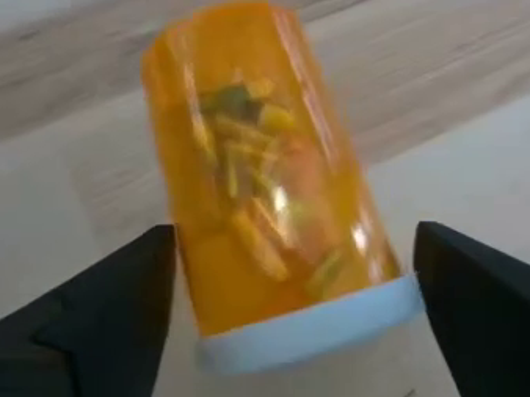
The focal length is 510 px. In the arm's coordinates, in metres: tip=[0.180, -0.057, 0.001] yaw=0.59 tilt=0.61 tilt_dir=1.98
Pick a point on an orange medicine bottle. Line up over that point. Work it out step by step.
Orange medicine bottle: at (267, 185)
Going straight down, the gripper lands at: (295, 247)
Offset right in the image ≈ -0.009 m
Offset up in the image ≈ 0.011 m
Image right, in the arm's axes = (cos(yaw), sin(yaw)) = (cos(0.59), sin(0.59)) = (0.831, 0.556)
Image up, in the arm's axes = (-sin(yaw), cos(yaw)) = (-0.556, 0.831)
Move = offset right × image right + offset up × image up = -0.009 × (0.831, 0.556) + 0.011 × (-0.556, 0.831) = (-0.014, 0.004) m
Target = tip + move = (0.180, -0.057) + (-0.014, 0.004) = (0.166, -0.053) m
Distance to move = √((-0.014)² + 0.004²) = 0.015 m
Lined up to begin with (within 0.02 m)? 0.015 < 0.02, so yes
